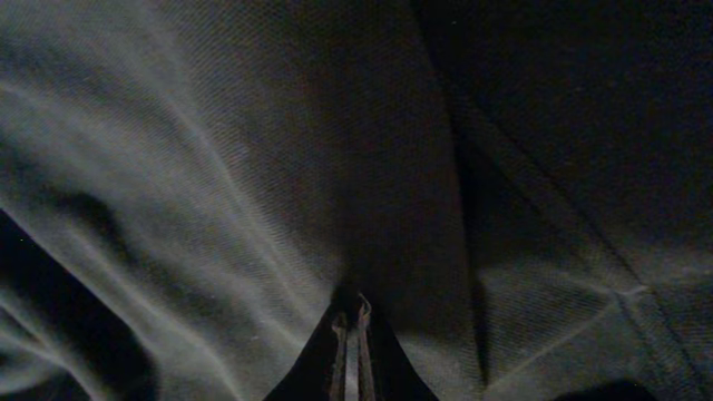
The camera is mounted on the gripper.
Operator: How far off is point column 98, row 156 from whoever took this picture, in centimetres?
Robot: It's roughly 12 centimetres from the lens.
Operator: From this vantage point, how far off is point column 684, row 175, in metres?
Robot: It's about 0.08 metres away.
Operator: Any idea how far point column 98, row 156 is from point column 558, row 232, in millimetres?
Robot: About 147 millimetres apart.
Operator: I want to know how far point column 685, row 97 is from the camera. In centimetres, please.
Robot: Roughly 8 centimetres from the viewpoint.
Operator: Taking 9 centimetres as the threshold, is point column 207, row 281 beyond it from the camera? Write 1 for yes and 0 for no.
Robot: 1
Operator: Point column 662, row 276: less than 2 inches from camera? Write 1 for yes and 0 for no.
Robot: 0
